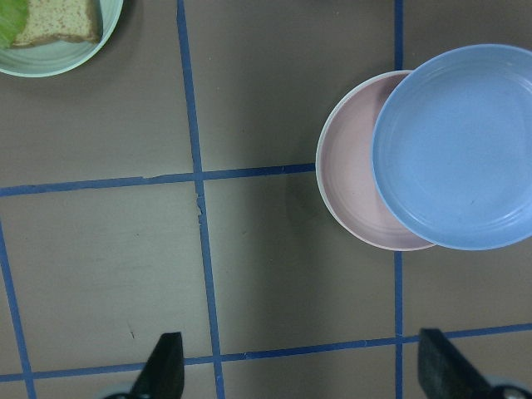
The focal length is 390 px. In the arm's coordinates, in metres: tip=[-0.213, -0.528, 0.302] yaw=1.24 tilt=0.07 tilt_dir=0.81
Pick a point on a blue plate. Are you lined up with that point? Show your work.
Blue plate: pixel (451, 151)
Going straight down, the gripper lands at: (263, 211)
Error right in the image ≈ 0.225 m
Error up in the image ≈ 0.068 m
Image right, in the arm's axes = (cos(yaw), sin(yaw)) = (cos(1.24), sin(1.24)) = (0.325, 0.946)
Image up, in the arm's axes = (-sin(yaw), cos(yaw)) = (-0.946, 0.325)
Move = error right · image right + error up · image up = 0.225 · (0.325, 0.946) + 0.068 · (-0.946, 0.325) = (0.009, 0.235) m
Target = tip + move = (-0.213, -0.528) + (0.009, 0.235) = (-0.204, -0.293) m
Distance to move = √(0.009² + 0.235²) = 0.235 m
Lined up (within 0.02 m)? 0.235 ≥ 0.02, so no
